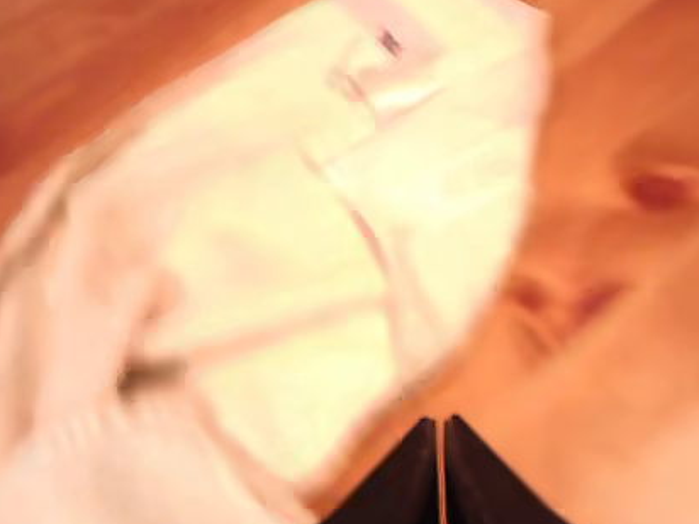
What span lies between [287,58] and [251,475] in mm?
198

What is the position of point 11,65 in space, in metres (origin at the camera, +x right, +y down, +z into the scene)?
(-0.170, -0.099, 0.410)

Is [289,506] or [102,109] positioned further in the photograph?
[102,109]

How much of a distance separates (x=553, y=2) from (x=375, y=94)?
101 millimetres

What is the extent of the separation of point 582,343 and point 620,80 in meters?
0.13

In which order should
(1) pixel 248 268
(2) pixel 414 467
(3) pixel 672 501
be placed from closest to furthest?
(2) pixel 414 467, (3) pixel 672 501, (1) pixel 248 268

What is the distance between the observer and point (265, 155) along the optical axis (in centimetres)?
33.4

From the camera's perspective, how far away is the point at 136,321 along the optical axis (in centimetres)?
28.9

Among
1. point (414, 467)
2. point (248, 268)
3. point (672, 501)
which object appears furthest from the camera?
point (248, 268)

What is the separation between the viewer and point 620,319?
269 millimetres

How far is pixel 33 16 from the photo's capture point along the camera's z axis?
1.405ft

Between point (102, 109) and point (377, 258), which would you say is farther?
point (102, 109)

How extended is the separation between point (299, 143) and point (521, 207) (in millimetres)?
100

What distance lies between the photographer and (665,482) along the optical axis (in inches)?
9.26

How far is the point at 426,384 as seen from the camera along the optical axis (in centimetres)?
27.1

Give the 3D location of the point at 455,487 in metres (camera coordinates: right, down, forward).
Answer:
(0.015, 0.031, 0.105)

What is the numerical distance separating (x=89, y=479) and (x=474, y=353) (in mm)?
132

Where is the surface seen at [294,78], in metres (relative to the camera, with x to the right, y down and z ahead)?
(-0.025, -0.084, 0.360)

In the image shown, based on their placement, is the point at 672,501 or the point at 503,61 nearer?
the point at 672,501

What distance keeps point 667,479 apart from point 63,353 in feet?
0.68

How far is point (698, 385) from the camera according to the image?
0.820 ft

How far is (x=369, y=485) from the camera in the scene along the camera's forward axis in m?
0.10

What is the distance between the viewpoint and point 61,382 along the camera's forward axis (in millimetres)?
271
